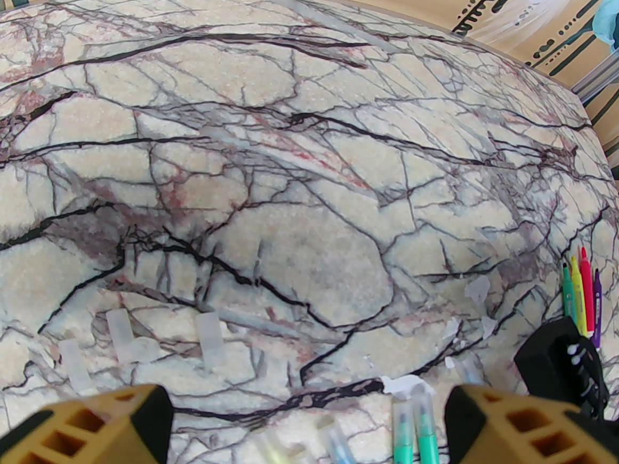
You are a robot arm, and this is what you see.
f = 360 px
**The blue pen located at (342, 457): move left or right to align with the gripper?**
left

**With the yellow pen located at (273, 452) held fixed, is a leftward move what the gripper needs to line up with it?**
Yes.

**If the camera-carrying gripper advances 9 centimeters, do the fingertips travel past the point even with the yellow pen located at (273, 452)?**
Yes.

